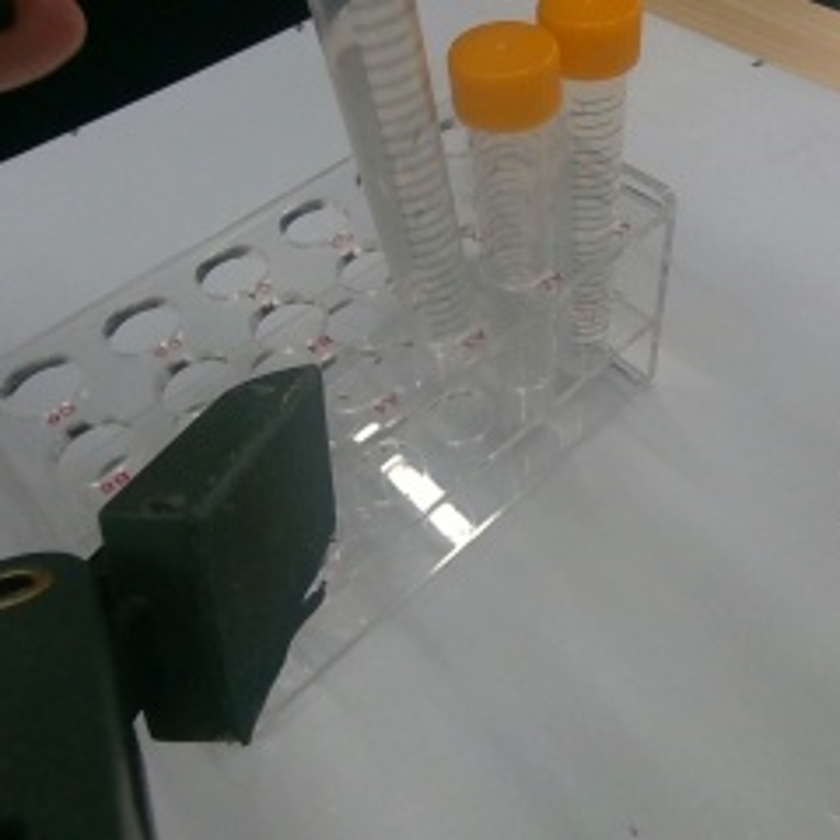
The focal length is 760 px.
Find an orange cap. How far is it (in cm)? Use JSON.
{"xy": [505, 54], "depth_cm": 13.6}
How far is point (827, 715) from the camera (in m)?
0.181
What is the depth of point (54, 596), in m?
0.064
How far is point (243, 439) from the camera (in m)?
0.080
